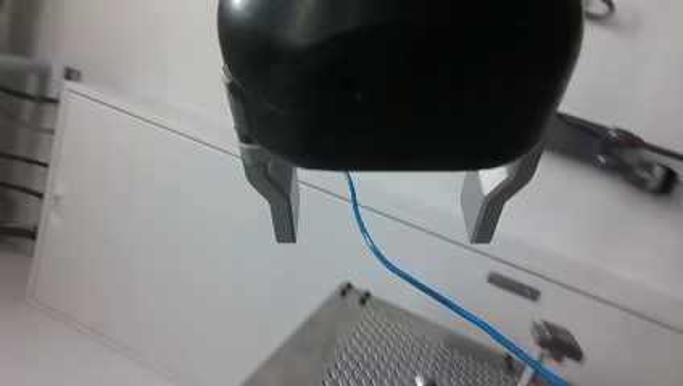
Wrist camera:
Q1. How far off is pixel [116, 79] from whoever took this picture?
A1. 159.4 cm.

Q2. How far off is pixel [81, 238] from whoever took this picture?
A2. 145.2 cm.

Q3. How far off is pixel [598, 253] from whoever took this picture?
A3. 128.9 cm.

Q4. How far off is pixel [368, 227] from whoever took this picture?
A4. 119.3 cm.

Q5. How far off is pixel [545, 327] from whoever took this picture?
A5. 49.5 cm.

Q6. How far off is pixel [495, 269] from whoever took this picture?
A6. 112.6 cm.

